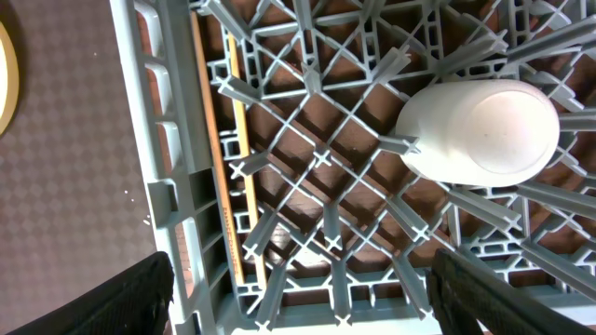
1. open gripper how much for the cup? Tell me briefly.
Something like 0.059 m.
